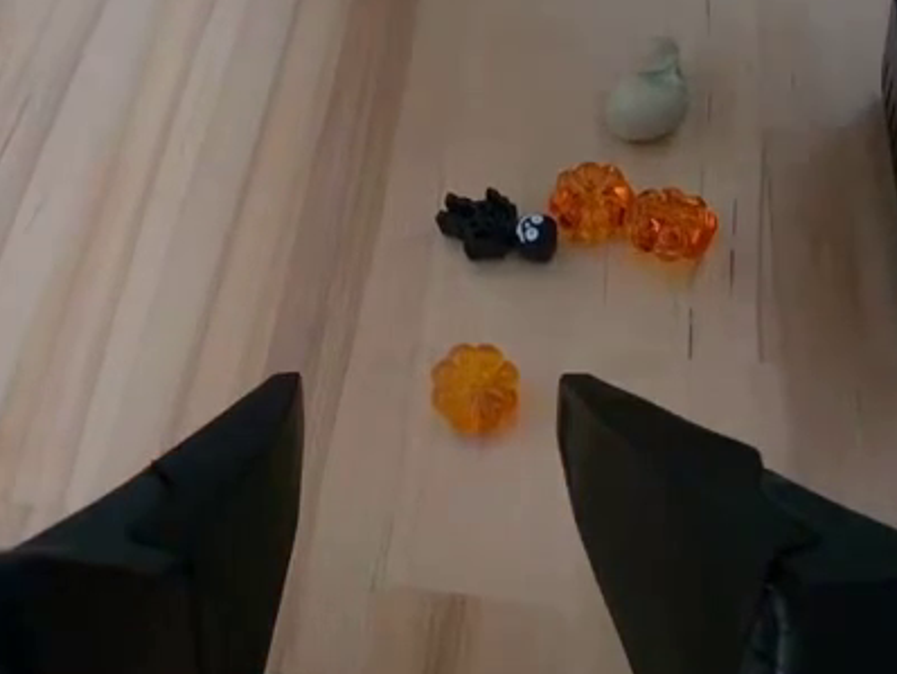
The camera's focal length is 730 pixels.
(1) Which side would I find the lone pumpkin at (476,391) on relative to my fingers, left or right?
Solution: That's right.
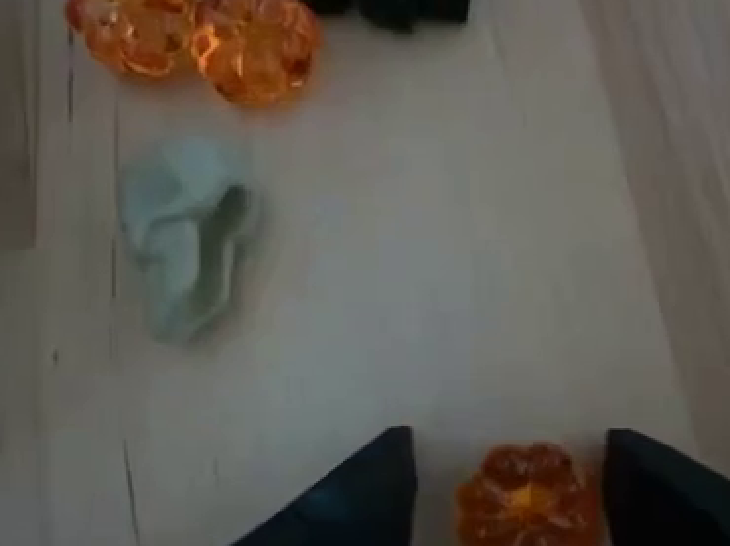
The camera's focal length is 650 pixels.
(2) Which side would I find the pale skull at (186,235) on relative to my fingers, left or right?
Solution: That's left.
